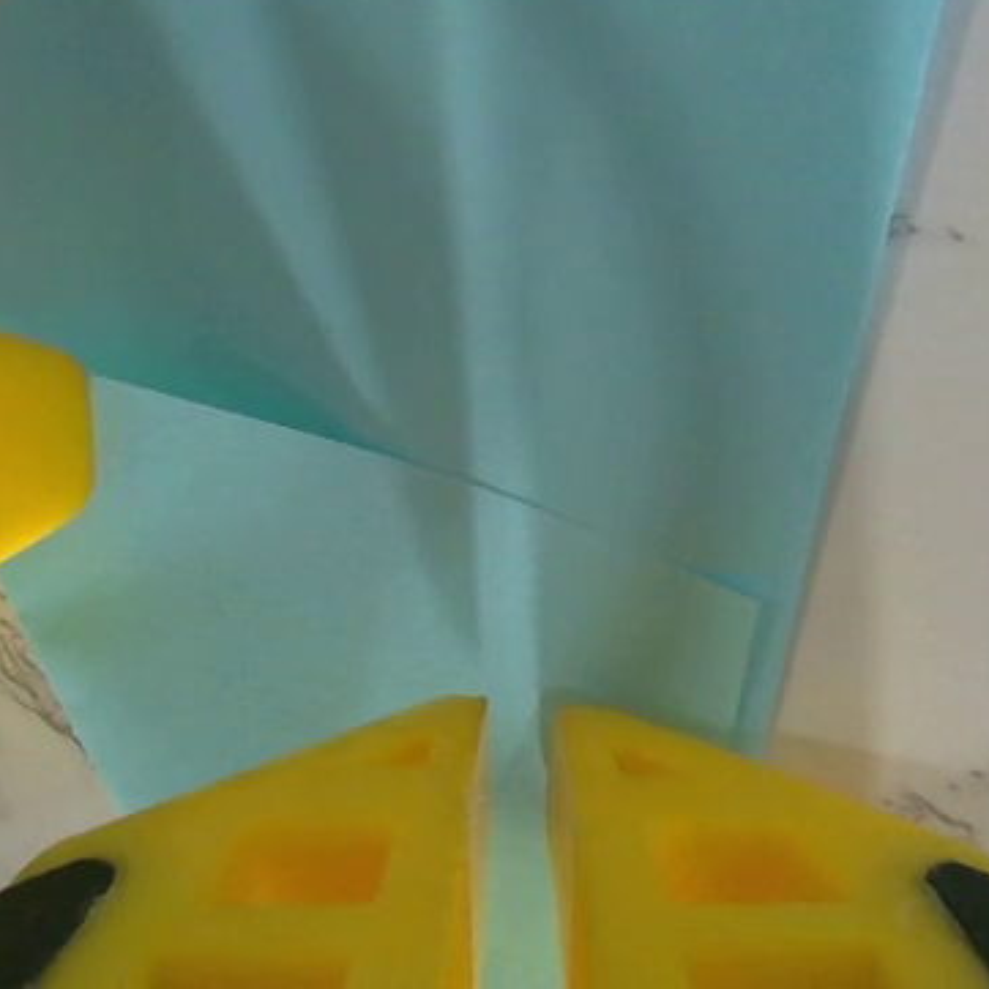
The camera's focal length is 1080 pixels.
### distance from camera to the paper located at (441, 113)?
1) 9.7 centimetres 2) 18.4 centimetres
1

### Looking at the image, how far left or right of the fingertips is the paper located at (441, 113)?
left: 0.8 centimetres

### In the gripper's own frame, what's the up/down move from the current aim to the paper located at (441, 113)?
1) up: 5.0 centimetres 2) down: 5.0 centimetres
1

